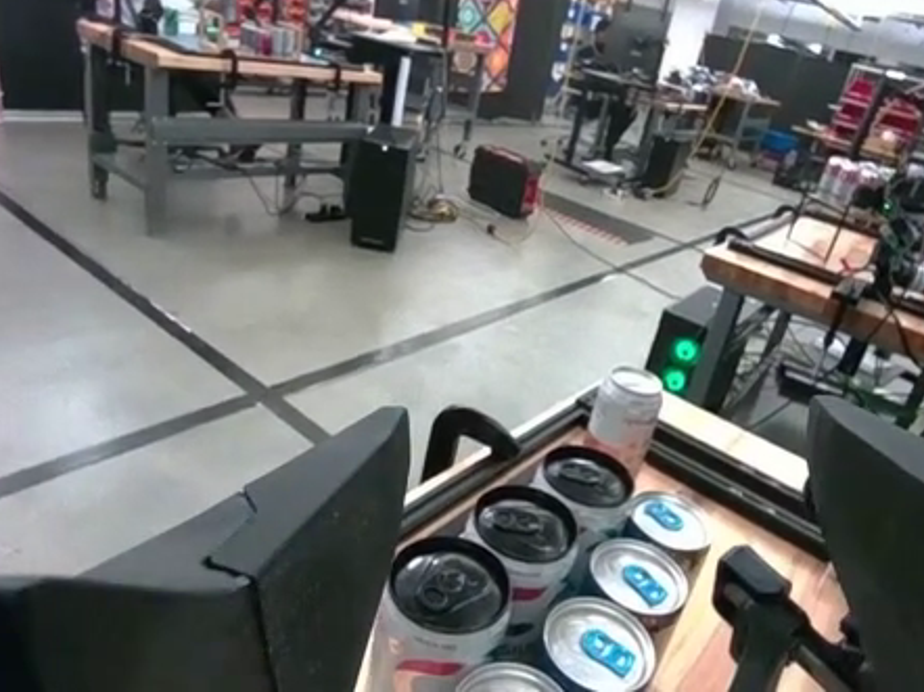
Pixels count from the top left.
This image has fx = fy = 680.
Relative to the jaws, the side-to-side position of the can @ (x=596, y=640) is 0.8 in to the right.
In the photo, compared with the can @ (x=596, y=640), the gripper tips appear higher.
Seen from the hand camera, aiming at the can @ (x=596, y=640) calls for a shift down.
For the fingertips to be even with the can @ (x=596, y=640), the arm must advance 5.7 in.
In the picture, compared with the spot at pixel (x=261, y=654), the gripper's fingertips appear higher.
